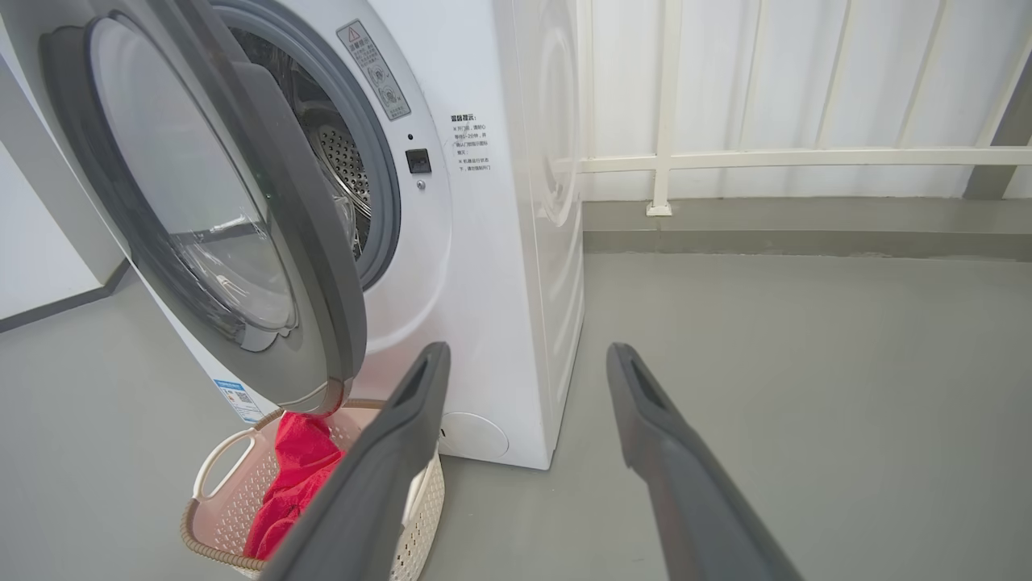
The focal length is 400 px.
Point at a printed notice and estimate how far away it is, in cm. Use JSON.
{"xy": [471, 148], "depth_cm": 32.2}
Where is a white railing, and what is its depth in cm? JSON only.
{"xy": [925, 154], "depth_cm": 86.6}
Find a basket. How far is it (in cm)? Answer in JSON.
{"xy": [220, 511], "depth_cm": 45.9}
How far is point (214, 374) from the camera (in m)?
0.625
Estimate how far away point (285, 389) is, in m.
0.396
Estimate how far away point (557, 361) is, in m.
0.550
